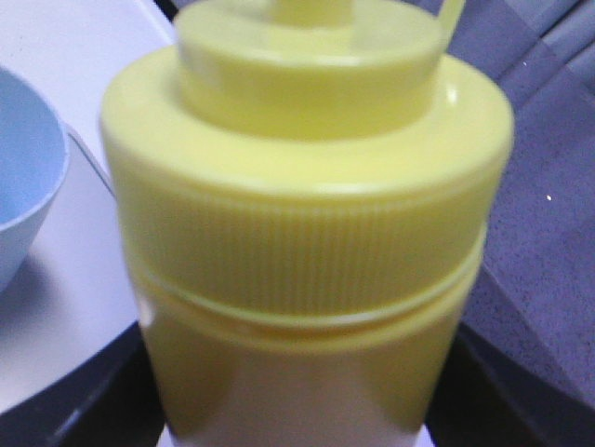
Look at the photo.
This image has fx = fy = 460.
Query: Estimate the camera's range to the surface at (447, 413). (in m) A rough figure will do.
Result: 0.07 m
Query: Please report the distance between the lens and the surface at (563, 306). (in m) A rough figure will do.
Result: 0.32 m
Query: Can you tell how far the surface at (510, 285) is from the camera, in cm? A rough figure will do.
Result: 30 cm
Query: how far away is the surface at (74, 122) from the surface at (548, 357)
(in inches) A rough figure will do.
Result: 13 in
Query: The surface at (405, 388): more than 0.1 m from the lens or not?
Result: no
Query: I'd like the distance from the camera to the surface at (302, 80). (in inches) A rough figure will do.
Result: 2 in
